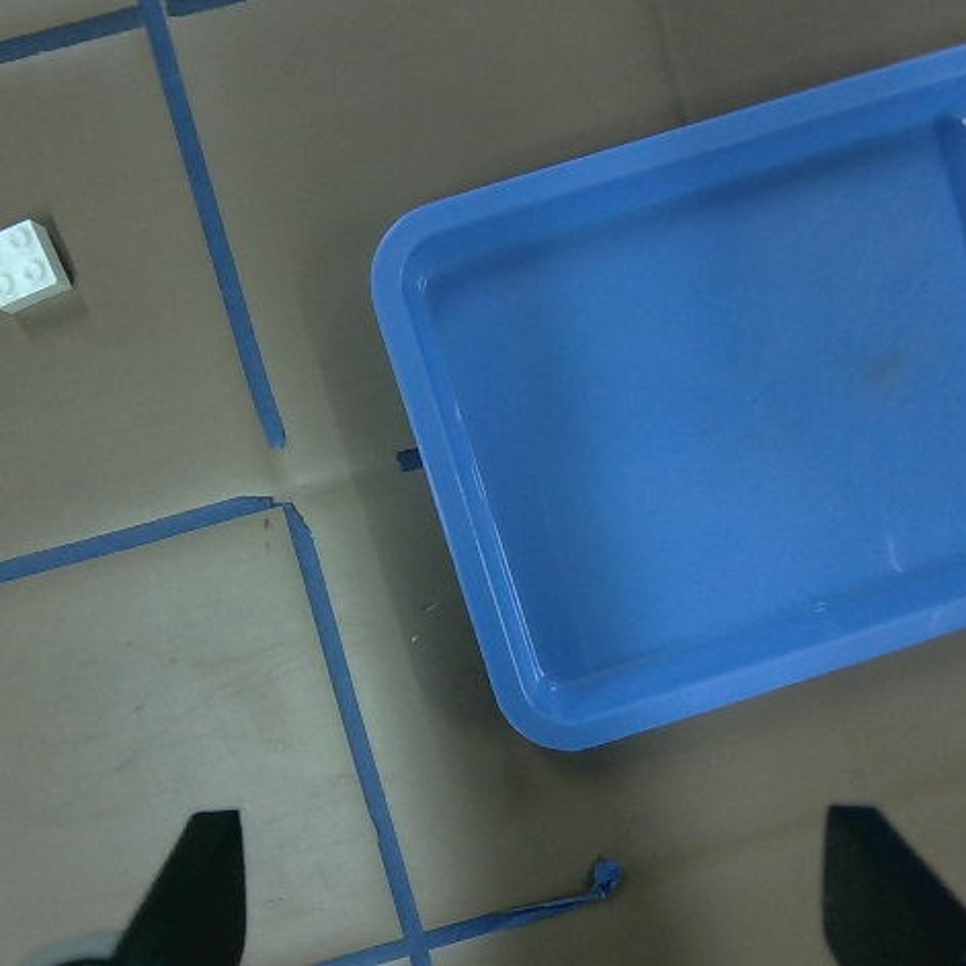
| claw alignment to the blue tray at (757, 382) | 0.13 m right and 0.07 m up. |
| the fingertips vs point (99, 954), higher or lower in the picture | Higher. |
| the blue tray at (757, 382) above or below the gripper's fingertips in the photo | Above. |
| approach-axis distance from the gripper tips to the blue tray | 0.33 m. |
